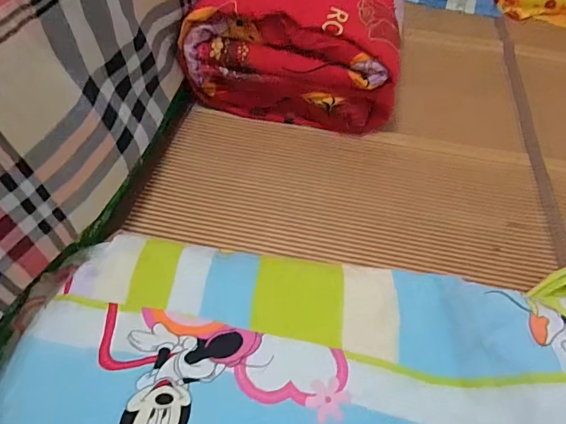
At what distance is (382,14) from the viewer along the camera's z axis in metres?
0.73

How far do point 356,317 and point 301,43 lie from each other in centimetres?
47.2

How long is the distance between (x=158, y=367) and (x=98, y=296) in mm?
131

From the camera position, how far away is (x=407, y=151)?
31.48 inches

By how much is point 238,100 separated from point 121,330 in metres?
0.51

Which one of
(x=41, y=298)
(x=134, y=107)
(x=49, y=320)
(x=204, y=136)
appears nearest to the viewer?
(x=49, y=320)

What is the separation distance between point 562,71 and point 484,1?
28.8 centimetres

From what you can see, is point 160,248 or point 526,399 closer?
point 526,399

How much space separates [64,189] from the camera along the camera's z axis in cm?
51.7

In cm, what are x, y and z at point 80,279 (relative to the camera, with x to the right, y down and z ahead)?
(-26.2, 8.7, 54.8)

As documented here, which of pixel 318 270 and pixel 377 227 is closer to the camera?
pixel 318 270

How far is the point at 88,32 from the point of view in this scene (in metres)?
0.53

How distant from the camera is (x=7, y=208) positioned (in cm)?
44.6

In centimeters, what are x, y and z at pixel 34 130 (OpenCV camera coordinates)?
(-26.8, -8.9, 45.1)

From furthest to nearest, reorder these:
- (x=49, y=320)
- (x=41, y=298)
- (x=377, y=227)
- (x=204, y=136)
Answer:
(x=204, y=136) > (x=377, y=227) > (x=41, y=298) > (x=49, y=320)

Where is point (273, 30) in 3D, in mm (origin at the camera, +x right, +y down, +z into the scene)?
(-17, -321, 721)

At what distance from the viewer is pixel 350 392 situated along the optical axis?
1.549ft

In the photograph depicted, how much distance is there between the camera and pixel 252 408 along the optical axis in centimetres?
45.0

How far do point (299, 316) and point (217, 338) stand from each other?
10.7cm

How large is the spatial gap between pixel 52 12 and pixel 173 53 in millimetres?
320

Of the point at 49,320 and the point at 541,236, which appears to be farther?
the point at 541,236

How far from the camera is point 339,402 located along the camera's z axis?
46.4 centimetres

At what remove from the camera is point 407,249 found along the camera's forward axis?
69.6 cm
